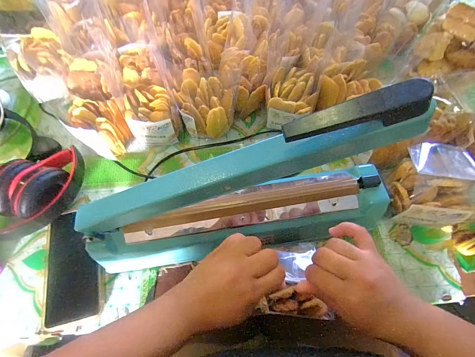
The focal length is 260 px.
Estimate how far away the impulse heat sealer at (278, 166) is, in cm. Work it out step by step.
Edge pixels: (86, 250), (429, 124)
True size: about 41.0 cm
Apparent size = sqrt((429 - 86)^2 + (250 - 124)^2) = 365 px
Distance = focal length * true size / apparent size = 260 * 41.0 / 365 = 29.2 cm
